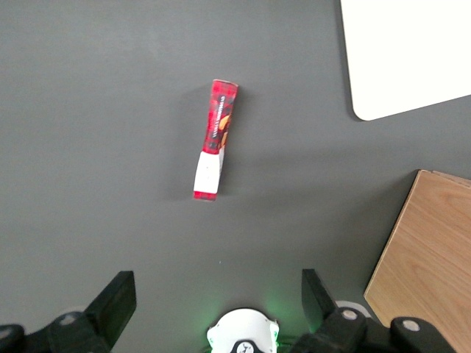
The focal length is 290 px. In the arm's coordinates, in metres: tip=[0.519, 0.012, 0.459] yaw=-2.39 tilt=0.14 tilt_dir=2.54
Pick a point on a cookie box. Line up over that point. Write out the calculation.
Cookie box: pixel (215, 140)
Going straight down, the gripper lands at: (223, 149)
Gap right in the picture ≈ -0.013 m
Gap up in the picture ≈ 0.019 m
Picture right, in the arm's axes = (cos(yaw), sin(yaw)) = (cos(-2.39), sin(-2.39)) = (-0.731, -0.683)
Picture up, in the arm's axes = (-sin(yaw), cos(yaw)) = (0.683, -0.731)
Move = gap right · picture right + gap up · picture up = -0.013 · (-0.731, -0.683) + 0.019 · (0.683, -0.731) = (0.022, -0.005) m
Target = tip + move = (0.519, 0.012) + (0.022, -0.005) = (0.541, 0.007) m
Length of the move = √(0.022² + (-0.005)²) = 0.023 m
Lined up before the move (within 0.02 m)? 0.023 ≥ 0.02, so no
